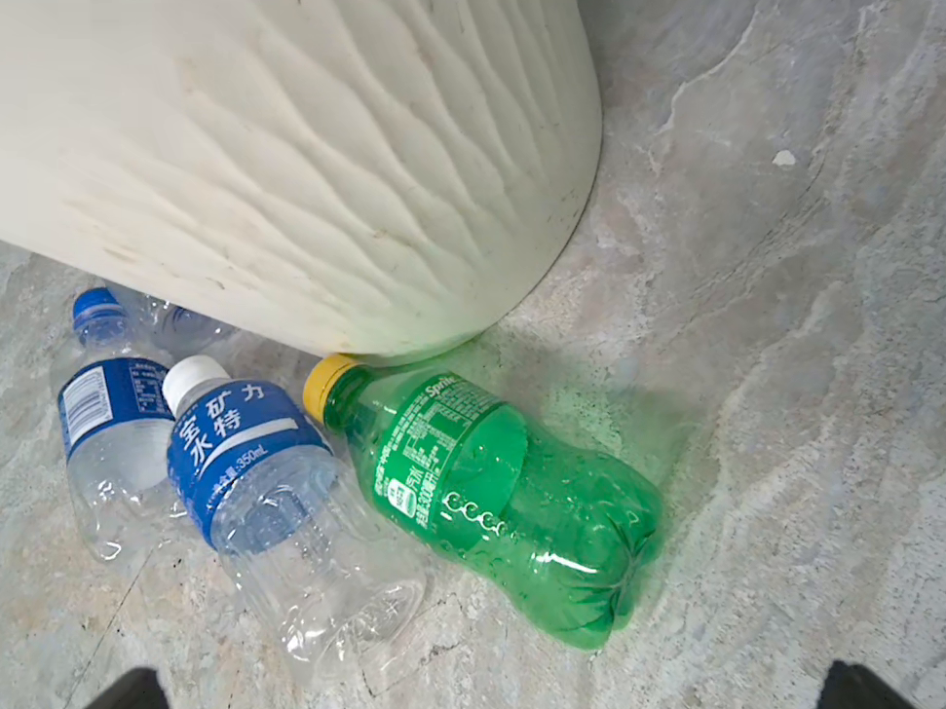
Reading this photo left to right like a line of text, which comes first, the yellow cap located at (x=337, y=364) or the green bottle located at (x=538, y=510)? the yellow cap
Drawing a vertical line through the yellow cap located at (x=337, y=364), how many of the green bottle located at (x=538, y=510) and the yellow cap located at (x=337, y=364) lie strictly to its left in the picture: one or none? none
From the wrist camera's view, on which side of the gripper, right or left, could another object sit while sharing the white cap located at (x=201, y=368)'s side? left
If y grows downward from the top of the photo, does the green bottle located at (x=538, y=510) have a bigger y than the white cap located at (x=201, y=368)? yes
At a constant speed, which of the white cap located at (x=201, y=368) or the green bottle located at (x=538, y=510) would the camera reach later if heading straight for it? the white cap
